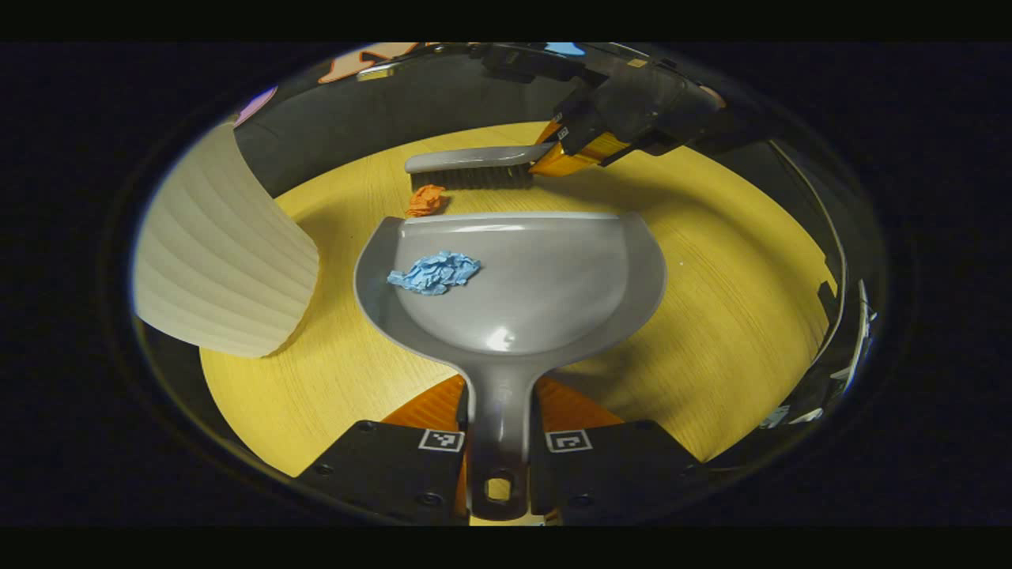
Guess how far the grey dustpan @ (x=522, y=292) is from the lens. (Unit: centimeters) approx. 18.3 centimeters
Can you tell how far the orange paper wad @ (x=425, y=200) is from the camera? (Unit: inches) approx. 9.0 inches
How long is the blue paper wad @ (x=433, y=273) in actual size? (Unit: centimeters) approx. 6.9 centimeters
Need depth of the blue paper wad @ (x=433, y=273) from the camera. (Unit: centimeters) approx. 18.3 centimeters
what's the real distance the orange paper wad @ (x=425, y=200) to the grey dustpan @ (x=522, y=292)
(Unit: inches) approx. 5.8 inches
